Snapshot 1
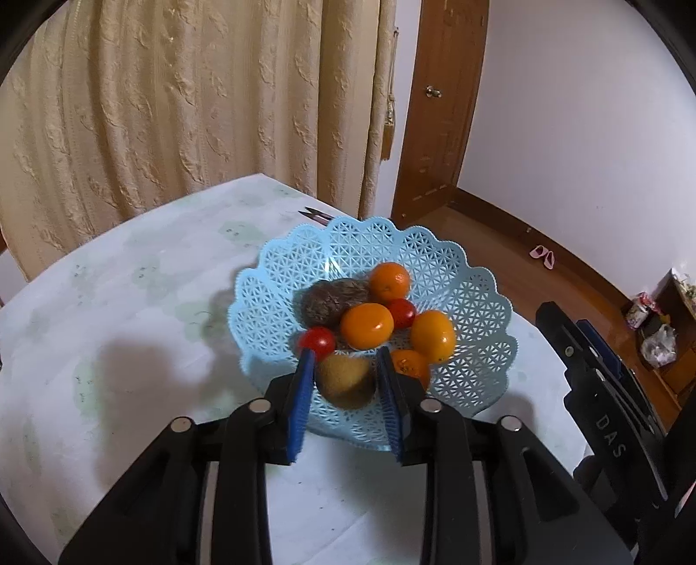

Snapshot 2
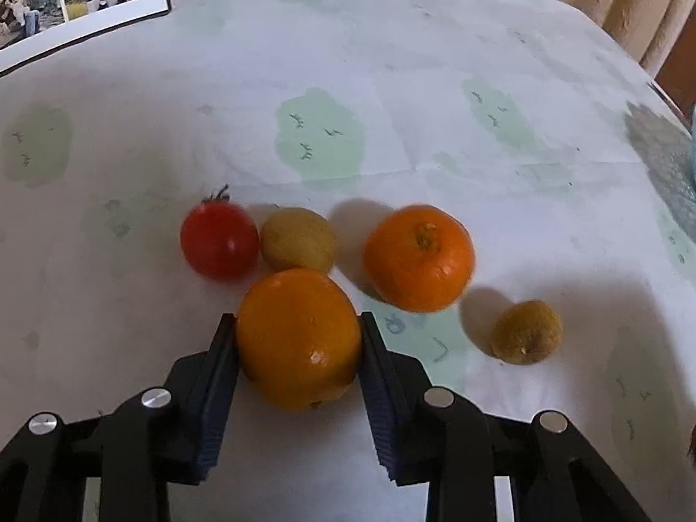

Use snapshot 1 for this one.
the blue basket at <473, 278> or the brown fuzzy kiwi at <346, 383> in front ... the brown fuzzy kiwi
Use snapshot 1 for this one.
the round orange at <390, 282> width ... 38 mm
